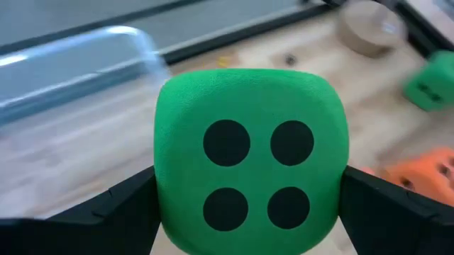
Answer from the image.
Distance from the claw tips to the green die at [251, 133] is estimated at 1.3 inches.
